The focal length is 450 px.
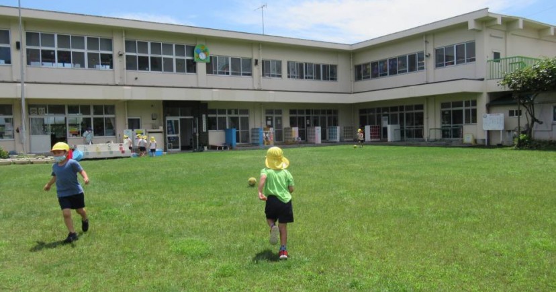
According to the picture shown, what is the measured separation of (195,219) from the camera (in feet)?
25.7

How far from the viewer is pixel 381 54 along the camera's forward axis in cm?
3491

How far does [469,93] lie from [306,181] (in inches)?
767

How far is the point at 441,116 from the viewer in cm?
3027

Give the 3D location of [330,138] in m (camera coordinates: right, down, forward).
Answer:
(4.23, -0.57, 36.44)

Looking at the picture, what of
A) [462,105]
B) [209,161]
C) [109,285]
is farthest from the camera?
[462,105]

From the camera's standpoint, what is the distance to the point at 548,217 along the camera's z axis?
7254 millimetres

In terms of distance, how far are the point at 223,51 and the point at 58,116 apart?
11499 mm

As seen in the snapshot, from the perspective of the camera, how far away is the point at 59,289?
473 cm

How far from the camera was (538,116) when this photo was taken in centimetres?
2430

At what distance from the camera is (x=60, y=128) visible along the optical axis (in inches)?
1033

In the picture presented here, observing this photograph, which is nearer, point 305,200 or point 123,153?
point 305,200

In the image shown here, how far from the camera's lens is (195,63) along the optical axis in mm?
30562

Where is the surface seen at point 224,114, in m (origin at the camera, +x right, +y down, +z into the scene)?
(-3.78, -2.26, 32.12)

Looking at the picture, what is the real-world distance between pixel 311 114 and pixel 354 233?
30190 millimetres

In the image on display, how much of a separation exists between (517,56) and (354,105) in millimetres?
14300

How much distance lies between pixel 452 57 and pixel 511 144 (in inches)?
281

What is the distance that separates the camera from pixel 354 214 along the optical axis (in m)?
7.96

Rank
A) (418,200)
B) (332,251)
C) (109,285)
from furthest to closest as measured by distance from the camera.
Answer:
(418,200) > (332,251) > (109,285)

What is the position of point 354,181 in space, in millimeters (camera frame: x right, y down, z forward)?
(2003, 944, 11922)

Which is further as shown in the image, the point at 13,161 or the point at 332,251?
the point at 13,161

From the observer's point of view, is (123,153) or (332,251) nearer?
(332,251)

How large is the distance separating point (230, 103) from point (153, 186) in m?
20.7
